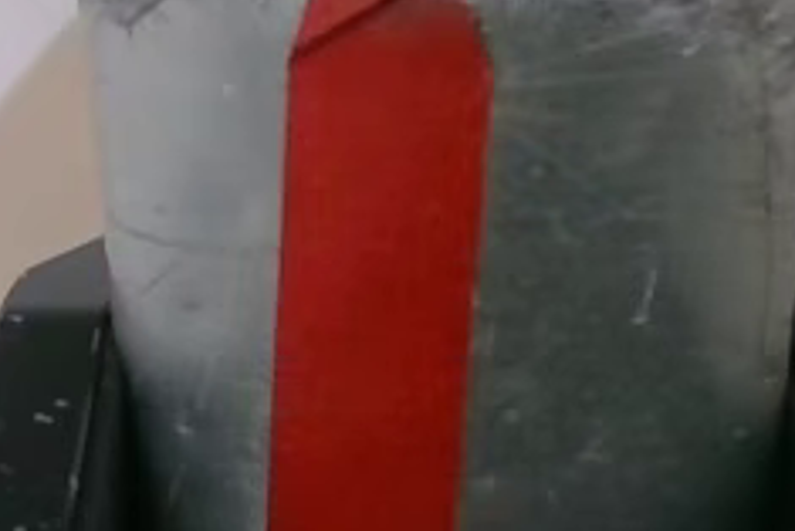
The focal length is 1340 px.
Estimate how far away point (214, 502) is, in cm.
6.8
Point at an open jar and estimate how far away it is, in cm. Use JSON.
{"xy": [455, 231], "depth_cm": 6.1}
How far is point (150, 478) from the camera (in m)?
0.072
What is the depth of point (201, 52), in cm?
6.4
